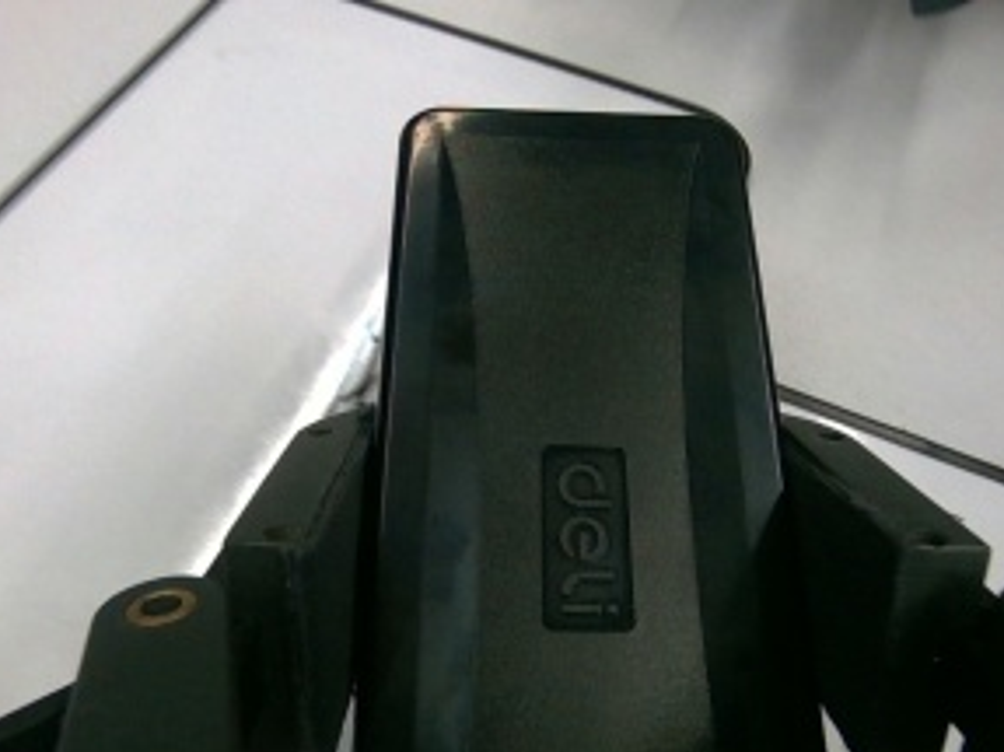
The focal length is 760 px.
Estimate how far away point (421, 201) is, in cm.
8.9
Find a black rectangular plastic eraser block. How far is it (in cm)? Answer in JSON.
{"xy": [585, 690], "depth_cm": 7.0}
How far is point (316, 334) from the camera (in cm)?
16.5
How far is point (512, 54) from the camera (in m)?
0.217
